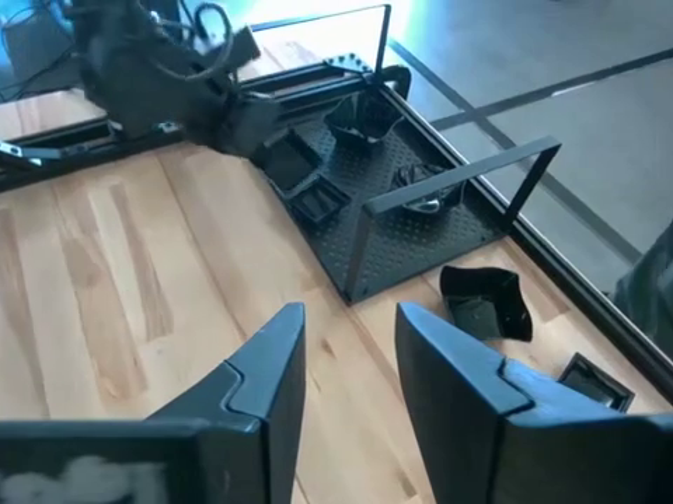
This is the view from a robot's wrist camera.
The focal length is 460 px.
the point at (223, 128) vs the point at (578, 112) nearer camera	The point at (223, 128).
range the point at (463, 380) to the point at (640, 35)	351 cm.
shallower of the point at (463, 380) and the point at (488, 38)	The point at (463, 380).
the point at (487, 395) depth from viewpoint	7 cm.
the point at (640, 35) z-depth	278 cm.
the point at (487, 395)–the point at (578, 112) distance	258 cm.
sensor-to-point at (163, 150) distance	62 cm.
